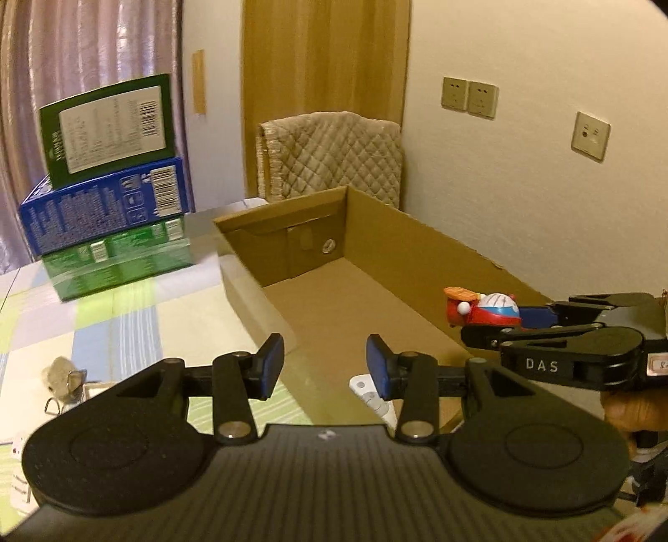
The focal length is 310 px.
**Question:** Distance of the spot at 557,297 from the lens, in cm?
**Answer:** Around 61.2 centimetres

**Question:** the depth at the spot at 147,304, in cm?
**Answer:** Around 40.9 centimetres

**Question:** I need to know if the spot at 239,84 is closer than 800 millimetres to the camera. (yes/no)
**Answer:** Yes

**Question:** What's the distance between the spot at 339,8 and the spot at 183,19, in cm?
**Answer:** Around 83.7 centimetres

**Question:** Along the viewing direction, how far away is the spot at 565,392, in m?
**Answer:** Around 0.606 metres

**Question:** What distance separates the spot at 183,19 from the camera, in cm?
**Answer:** Around 90.6 centimetres

